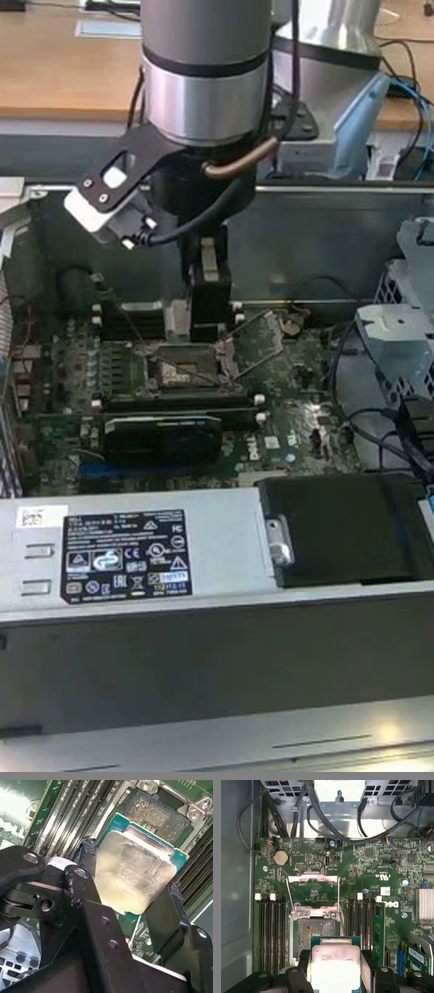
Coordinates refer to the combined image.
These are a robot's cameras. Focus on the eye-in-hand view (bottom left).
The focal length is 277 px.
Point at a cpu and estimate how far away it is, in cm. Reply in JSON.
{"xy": [134, 871], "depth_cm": 14.2}
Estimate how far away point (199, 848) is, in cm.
23.6
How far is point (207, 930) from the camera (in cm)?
25.4
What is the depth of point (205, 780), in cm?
20.8
